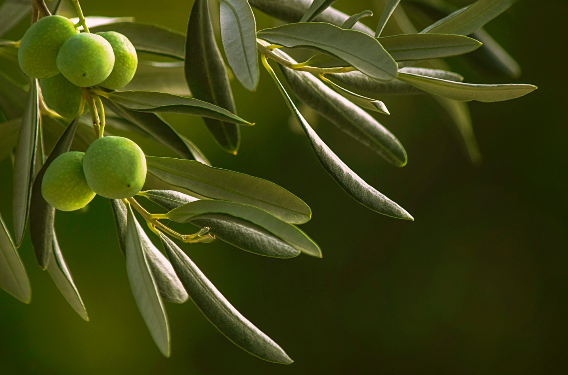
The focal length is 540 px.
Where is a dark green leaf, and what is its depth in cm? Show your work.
Position in the image: (230, 187)
Edges: (146, 161), (310, 212)
Span in pixels = sqrt((310 - 146)^2 + (212 - 161)^2) = 172 px
Actual span: about 5.5 cm
Distance from the camera = focal length * actual span / span in pixels = 540 * 5.5 / 172 = 17.3 cm
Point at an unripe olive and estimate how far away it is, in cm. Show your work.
Position in the image: (115, 167)
Edges: (89, 145), (140, 189)
Span in pixels = sqrt((140 - 89)^2 + (189 - 145)^2) = 67 px
Actual span: about 1.9 cm
Distance from the camera = focal length * actual span / span in pixels = 540 * 1.9 / 67 = 15.3 cm
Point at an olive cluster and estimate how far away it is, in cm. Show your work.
Position in the image: (74, 61)
Edges: (18, 56), (137, 66)
Span in pixels = sqrt((137 - 18)^2 + (66 - 56)^2) = 119 px
Actual span: about 3.7 cm
Distance from the camera = focal length * actual span / span in pixels = 540 * 3.7 / 119 = 16.8 cm
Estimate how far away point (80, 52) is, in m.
0.155
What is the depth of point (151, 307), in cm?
15.1
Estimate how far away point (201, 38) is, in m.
0.192
